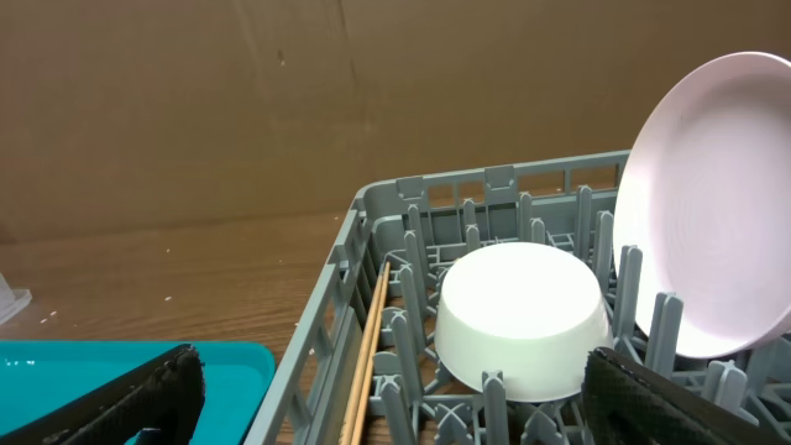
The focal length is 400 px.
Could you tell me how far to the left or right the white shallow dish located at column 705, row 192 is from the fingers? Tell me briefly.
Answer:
Something like 20.5 centimetres to the right.
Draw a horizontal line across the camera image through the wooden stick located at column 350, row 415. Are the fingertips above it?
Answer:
Yes.
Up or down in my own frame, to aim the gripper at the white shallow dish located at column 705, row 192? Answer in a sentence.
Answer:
The gripper should go down.
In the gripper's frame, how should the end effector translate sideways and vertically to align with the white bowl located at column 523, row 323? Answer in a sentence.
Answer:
Go 7.4 centimetres to the right and 7.5 centimetres down.
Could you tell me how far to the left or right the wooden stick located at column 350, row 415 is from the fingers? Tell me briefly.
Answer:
Something like 2.8 centimetres to the left.
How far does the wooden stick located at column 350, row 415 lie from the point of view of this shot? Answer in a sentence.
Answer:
It's about 26.8 centimetres away.
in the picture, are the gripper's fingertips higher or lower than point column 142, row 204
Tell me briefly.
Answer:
In the picture, the gripper's fingertips appear lower than point column 142, row 204.
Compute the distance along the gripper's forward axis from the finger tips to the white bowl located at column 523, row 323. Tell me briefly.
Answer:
Estimated 11.1 centimetres.
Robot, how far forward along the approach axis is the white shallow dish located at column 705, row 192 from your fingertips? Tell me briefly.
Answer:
17.6 centimetres forward.
